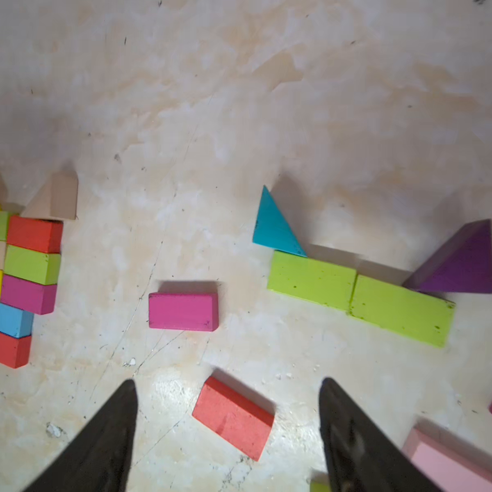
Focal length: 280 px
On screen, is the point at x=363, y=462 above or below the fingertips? Below.
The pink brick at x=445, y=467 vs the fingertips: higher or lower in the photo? Lower.
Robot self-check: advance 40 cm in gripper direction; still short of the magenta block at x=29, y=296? No.
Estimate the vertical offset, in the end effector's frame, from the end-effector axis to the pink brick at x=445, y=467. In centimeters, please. 11.1 cm down.
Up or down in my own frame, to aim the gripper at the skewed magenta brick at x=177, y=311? Down.
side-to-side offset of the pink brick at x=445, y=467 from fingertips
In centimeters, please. 14.0 cm to the right.
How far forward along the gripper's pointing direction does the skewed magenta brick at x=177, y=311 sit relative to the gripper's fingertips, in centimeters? About 12.3 cm.
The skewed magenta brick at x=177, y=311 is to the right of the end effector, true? No.
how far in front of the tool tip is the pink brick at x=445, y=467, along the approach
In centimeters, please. About 3.6 cm.
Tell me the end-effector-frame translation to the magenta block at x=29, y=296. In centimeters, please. 20.4 cm to the left, then 8.6 cm down, then 16.7 cm forward.
